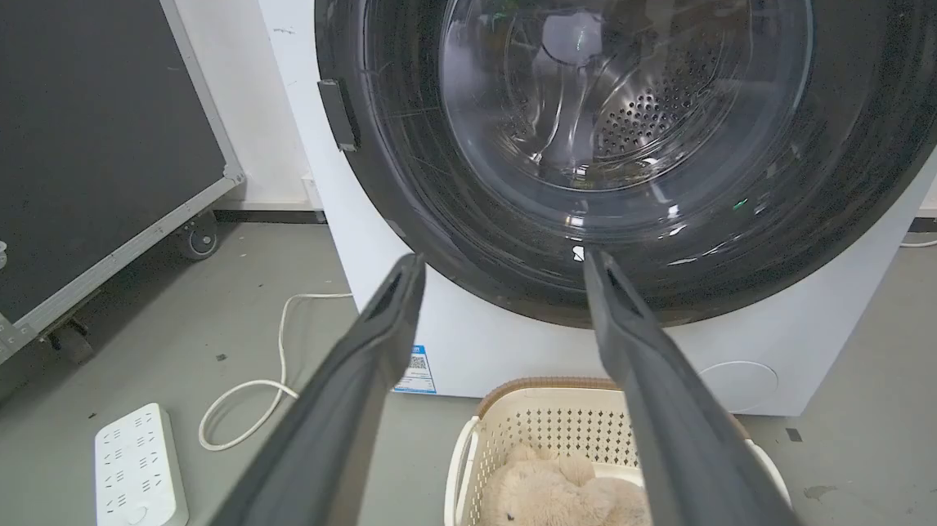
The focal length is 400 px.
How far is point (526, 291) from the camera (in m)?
0.42
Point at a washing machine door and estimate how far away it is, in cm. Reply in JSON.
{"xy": [879, 161], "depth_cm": 30.2}
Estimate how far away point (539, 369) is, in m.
0.55
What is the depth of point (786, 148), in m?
0.35
